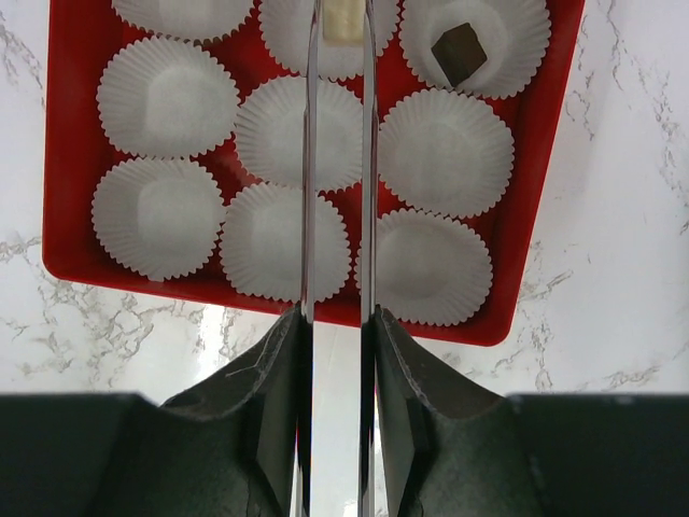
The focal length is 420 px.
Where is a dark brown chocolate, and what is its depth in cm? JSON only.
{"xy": [460, 52], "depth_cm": 22.8}
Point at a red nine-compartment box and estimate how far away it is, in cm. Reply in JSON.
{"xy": [69, 162], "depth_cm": 22.2}
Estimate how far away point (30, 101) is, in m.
0.264
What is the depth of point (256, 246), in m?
0.263
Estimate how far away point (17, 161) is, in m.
0.270
